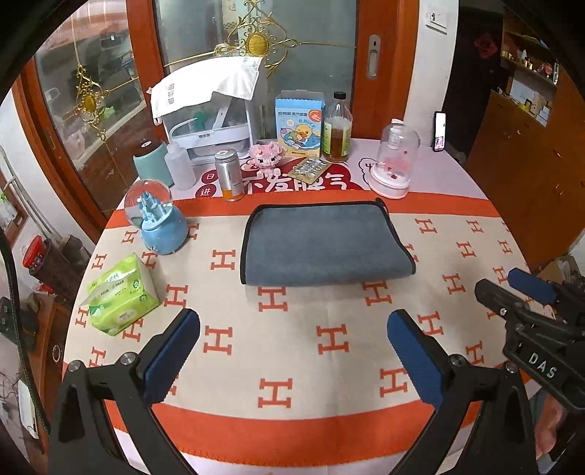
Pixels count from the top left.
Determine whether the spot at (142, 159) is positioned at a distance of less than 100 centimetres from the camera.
Yes.
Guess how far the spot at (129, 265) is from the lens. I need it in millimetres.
The depth is 325 millimetres.
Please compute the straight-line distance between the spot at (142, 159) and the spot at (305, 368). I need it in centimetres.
About 58.8 centimetres apart.
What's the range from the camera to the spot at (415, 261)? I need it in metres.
It's 0.390 metres away.
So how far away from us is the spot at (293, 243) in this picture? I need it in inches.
Looks like 16.1 inches.
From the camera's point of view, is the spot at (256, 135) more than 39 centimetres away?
Yes.
